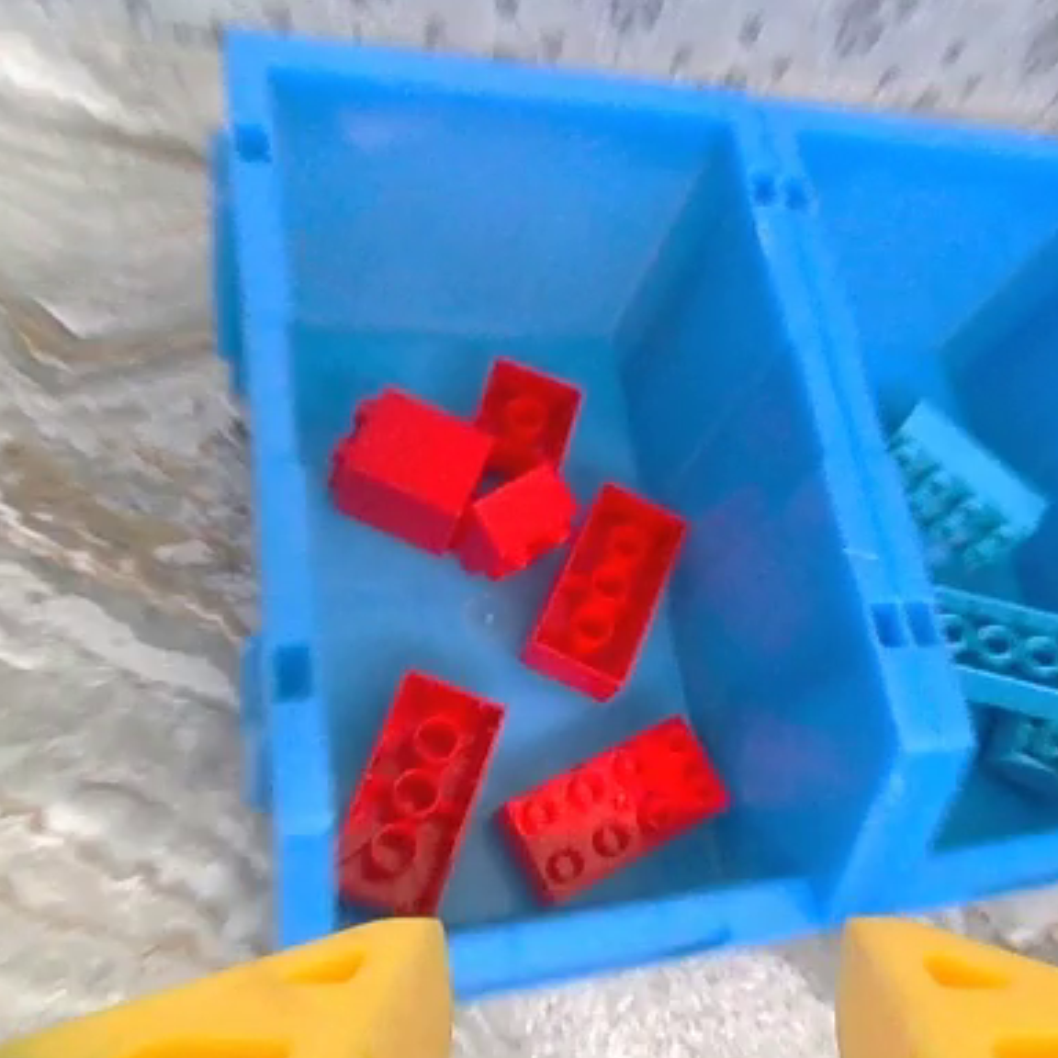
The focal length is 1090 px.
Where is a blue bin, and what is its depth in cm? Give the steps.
Pixel: (753, 279)
Edges: (813, 927), (865, 116)
Size in pixels = sqrt((865 - 813)^2 + (927 - 116)^2) = 813 px
Physical size: about 24.5 cm
Distance = focal length * physical size / size in pixels = 1090 * 24.5 / 813 = 32.8 cm
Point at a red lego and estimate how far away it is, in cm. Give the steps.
Pixel: (422, 778)
Edges: (362, 779), (465, 816)
Size in pixels = sqrt((465 - 362)^2 + (816 - 779)^2) = 109 px
Physical size: about 3.1 cm
Distance = focal length * physical size / size in pixels = 1090 * 3.1 / 109 = 31.0 cm
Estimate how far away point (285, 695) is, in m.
0.216
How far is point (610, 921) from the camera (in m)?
0.272
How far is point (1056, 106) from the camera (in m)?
0.595
